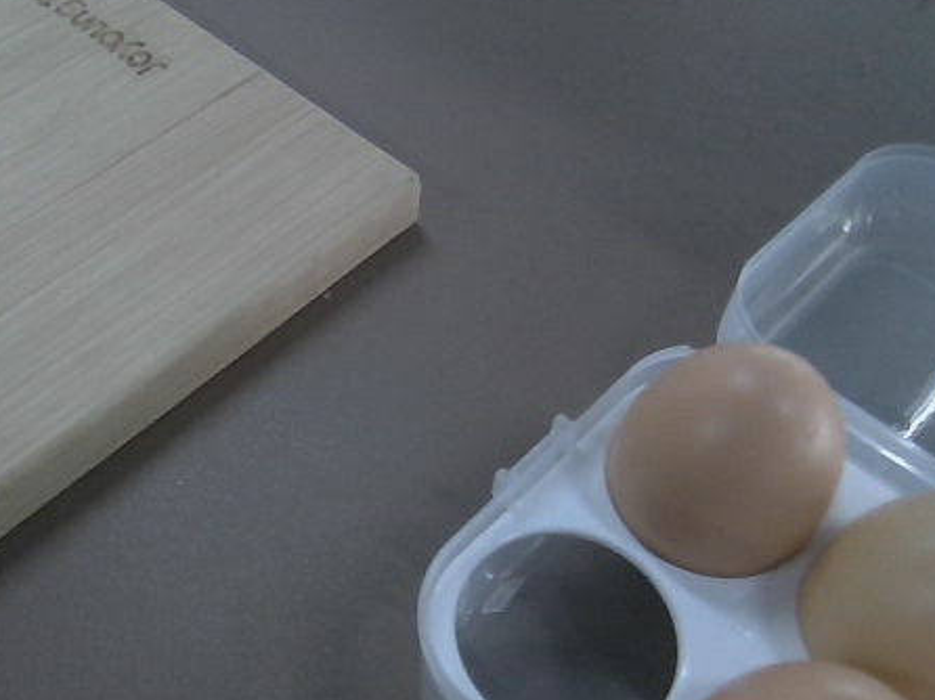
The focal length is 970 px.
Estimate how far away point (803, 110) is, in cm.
31.1
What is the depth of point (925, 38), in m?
0.330
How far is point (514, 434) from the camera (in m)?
0.244
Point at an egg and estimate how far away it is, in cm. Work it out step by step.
Position in the image: (724, 460)
Opposite edges: (675, 564), (782, 350)
Apparent span = sqrt((782 - 675)^2 + (564 - 350)^2) = 239 px
Physical span: about 4.5 cm
Depth = focal length * physical span / apparent span = 970 * 4.5 / 239 = 18.3 cm
